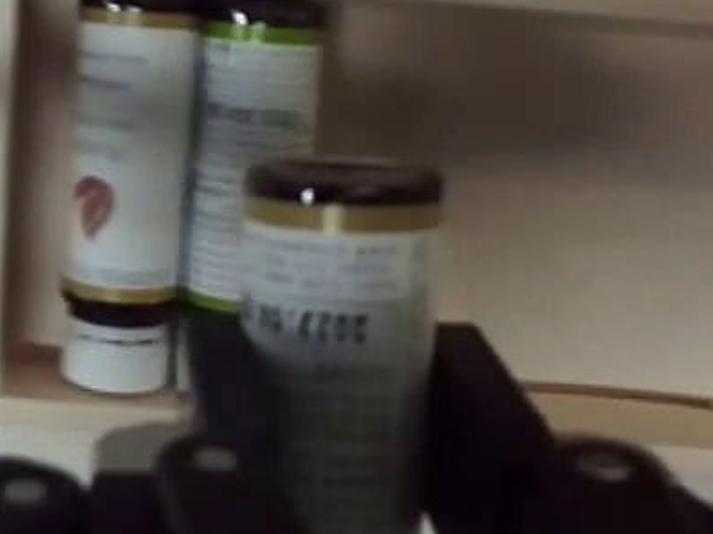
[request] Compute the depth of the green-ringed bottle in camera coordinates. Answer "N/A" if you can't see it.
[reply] I'd say 0.252 meters.
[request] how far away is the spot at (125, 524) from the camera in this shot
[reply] Looks like 0.125 meters.
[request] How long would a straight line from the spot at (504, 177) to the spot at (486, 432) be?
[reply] About 0.144 meters.
